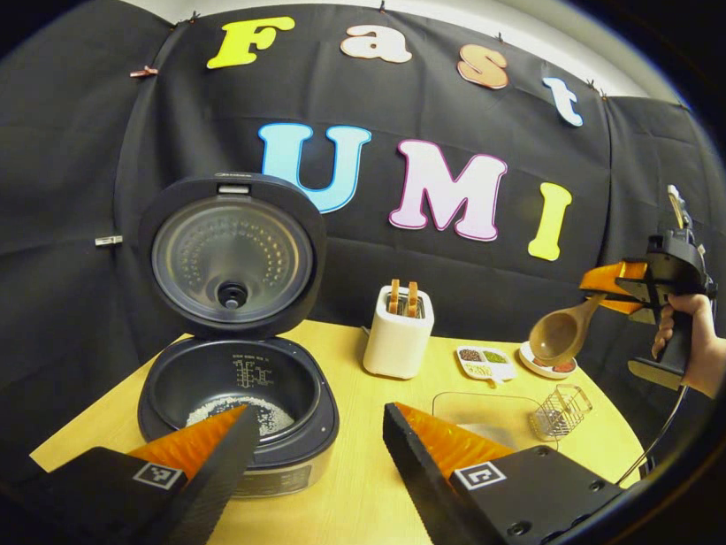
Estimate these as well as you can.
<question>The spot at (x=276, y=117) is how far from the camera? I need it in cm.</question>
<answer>71.9</answer>
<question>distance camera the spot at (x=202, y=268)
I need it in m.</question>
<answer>0.322</answer>
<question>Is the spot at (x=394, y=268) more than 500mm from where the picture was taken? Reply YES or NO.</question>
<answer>YES</answer>
